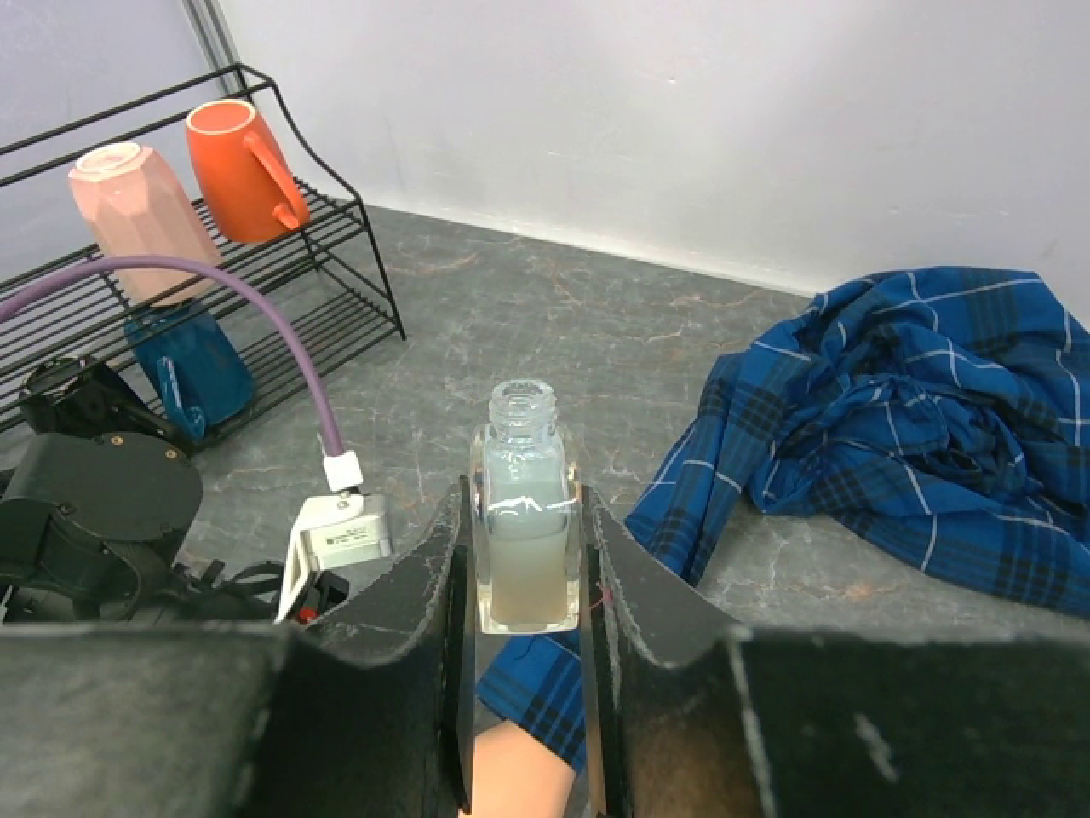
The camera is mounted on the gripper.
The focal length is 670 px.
Query: To nest the orange mug onto the bottle at (528, 544), which horizontal direction must the orange mug move as the camera sees it: left or right?
Result: right
Query: If the camera can't move and both are equally far away, which of the orange mug or the bottle at (528, 544) would need a more telephoto setting to fill the picture?
Result: the bottle
Query: If I want a cropped picture showing the orange mug without the bottle at (528, 544), should I cut from the right or left side?
Result: right
Query: Which item needs a wide doorway for the arm to carry it through, the orange mug or the bottle at (528, 544)?
Result: the orange mug
Query: If a sensor reports each object's distance from the lens in meters, which reading would be higher, the bottle at (528, 544) or the orange mug?
Result: the orange mug
